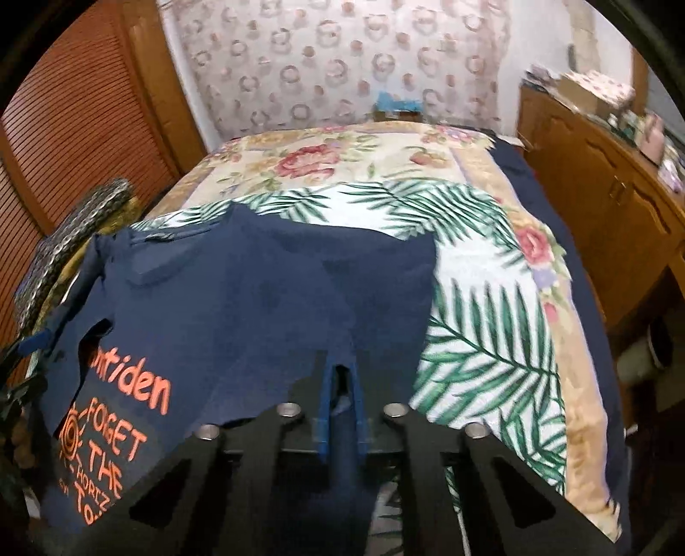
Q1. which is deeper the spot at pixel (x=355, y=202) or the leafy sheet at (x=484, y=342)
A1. the spot at pixel (x=355, y=202)

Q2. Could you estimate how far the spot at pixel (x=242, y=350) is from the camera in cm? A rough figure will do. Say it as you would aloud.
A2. sixteen centimetres

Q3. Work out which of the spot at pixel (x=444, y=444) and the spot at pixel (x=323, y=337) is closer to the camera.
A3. the spot at pixel (x=444, y=444)

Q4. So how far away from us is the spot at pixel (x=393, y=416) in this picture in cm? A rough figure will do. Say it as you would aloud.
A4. eight centimetres

